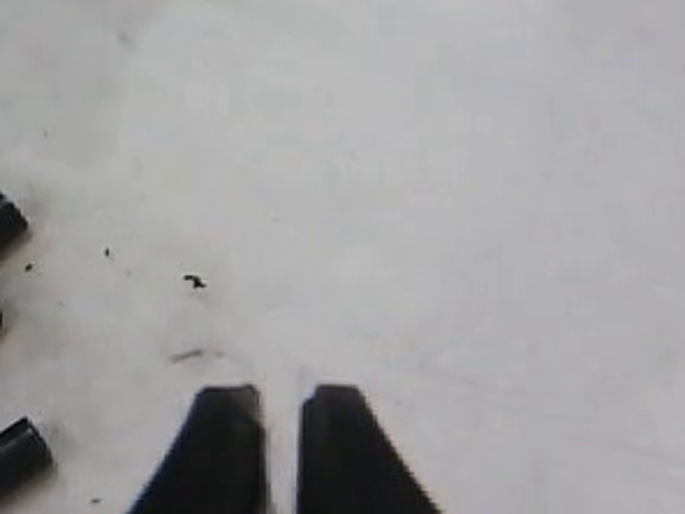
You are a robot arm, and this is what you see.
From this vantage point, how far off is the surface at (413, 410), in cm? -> I'd estimate 38.1 centimeters.
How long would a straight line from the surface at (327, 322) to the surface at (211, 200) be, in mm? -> That's roughly 67 millimeters.
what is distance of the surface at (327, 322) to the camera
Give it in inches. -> Estimated at 15.7 inches.
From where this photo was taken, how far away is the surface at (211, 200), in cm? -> I'd say 42.3 centimeters.
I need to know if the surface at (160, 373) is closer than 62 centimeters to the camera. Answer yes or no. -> Yes
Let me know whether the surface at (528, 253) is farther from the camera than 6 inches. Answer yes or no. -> Yes
